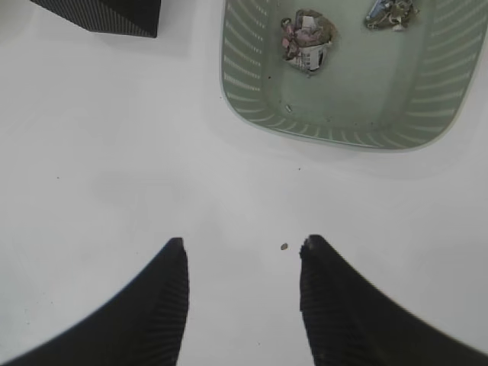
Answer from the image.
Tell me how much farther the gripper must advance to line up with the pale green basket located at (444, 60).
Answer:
164 millimetres.
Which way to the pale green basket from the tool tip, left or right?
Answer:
Right.
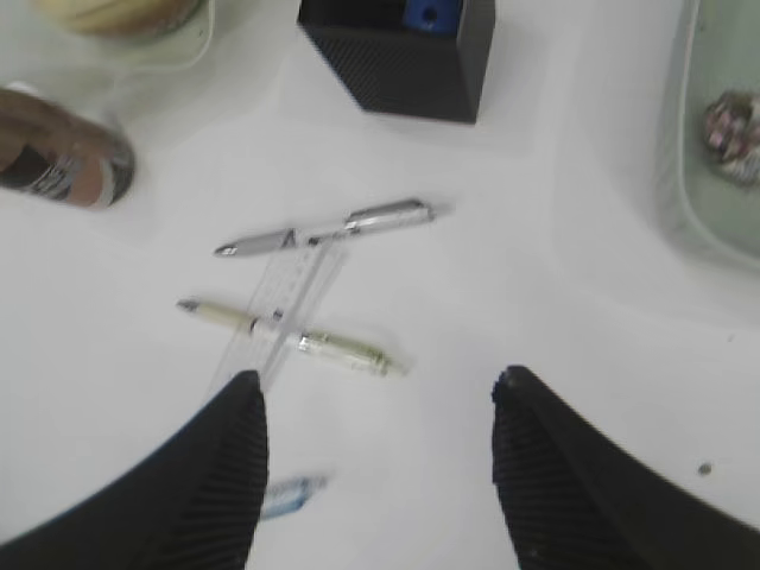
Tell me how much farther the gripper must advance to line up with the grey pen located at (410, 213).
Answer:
225 millimetres.
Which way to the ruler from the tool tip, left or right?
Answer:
Left.
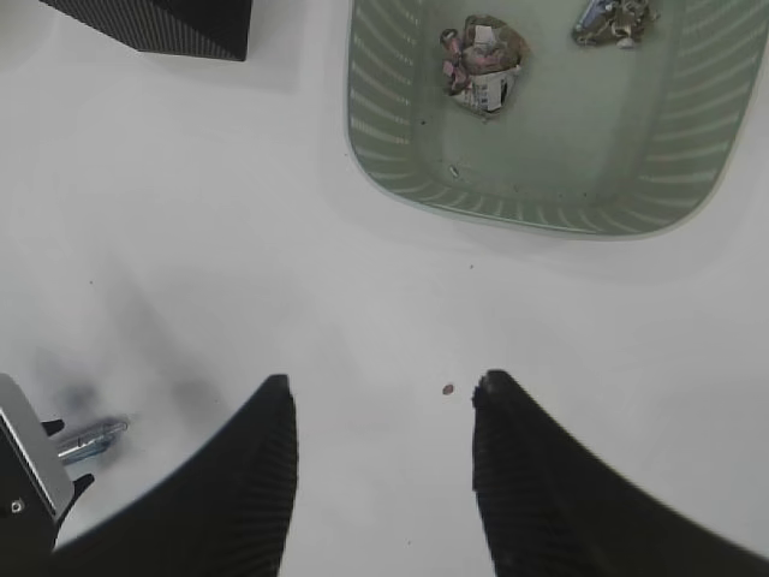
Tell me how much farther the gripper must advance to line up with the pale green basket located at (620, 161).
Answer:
201 millimetres.
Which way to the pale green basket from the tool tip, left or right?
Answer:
Right.
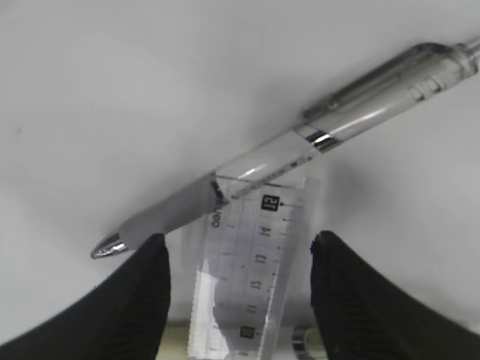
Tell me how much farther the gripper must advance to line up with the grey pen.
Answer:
10 millimetres.
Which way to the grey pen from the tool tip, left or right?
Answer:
Right.
